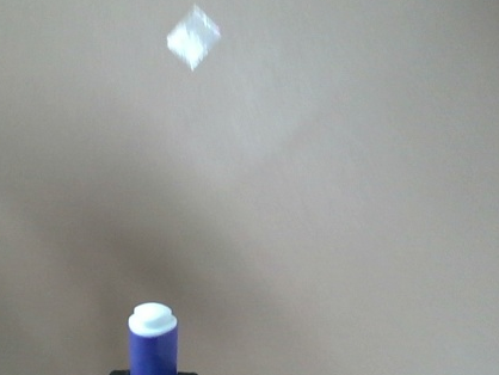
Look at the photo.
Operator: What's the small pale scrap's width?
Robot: 1.2 in wide.
